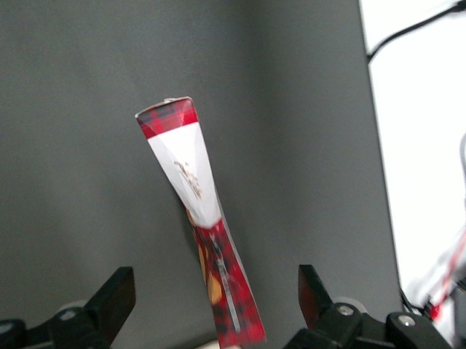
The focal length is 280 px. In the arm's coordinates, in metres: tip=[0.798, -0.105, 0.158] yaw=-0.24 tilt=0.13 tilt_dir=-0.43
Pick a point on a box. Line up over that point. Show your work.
Box: pixel (200, 218)
Where the gripper would land: (209, 235)
Error right in the image ~ -0.006 m
Error up in the image ~ 0.015 m
Image right, in the arm's axes = (cos(yaw), sin(yaw)) = (cos(-0.24), sin(-0.24)) = (0.971, -0.238)
Image up, in the arm's axes = (-sin(yaw), cos(yaw)) = (0.238, 0.971)
Move = error right * image right + error up * image up = -0.006 * (0.971, -0.238) + 0.015 * (0.238, 0.971) = (-0.002, 0.016) m
Goal = tip + move = (0.798, -0.105) + (-0.002, 0.016) = (0.796, -0.089) m
Length of the move = sqrt((-0.002)**2 + 0.016**2) = 0.016 m
Lined up already (within 0.02 m)? 0.016 < 0.02, so yes
